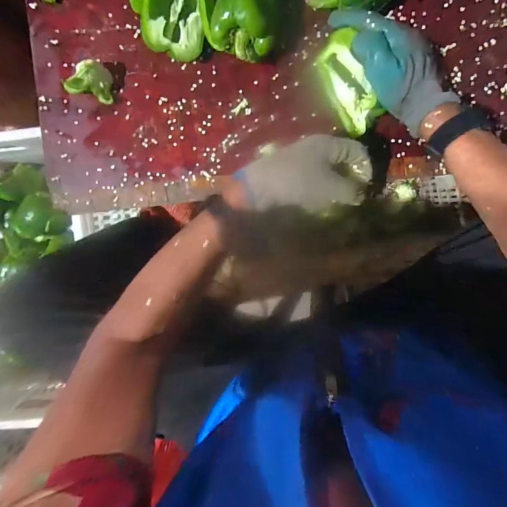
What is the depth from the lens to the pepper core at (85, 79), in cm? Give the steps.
Edge pixels: (62, 83), (113, 83)
Actual size across the view ≈ 6.7 cm
Size in pixels = 113 − 62 = 51 px
Focal length ≈ 290 px
Distance from the camera = focal length × actual size ÷ size in pixels = 290 × 6.7 ÷ 51 = 38.1 cm
